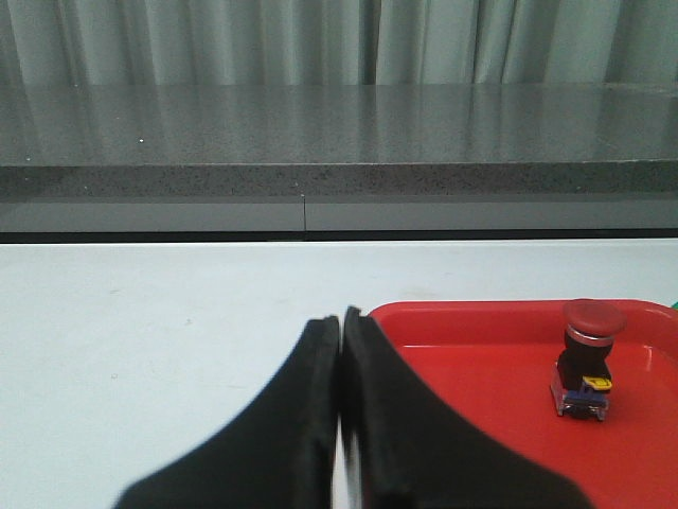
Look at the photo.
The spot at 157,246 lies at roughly 0.625 m from the camera.
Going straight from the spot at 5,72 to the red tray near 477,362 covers 1.217 m.
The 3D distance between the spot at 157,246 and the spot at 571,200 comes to 0.496 m.
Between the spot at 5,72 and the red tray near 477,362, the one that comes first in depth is the red tray near 477,362.
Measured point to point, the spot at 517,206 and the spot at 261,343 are 0.354 m apart.
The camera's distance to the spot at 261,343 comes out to 0.446 m.
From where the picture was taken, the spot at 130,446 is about 0.344 m away.
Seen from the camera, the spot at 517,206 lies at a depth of 0.623 m.
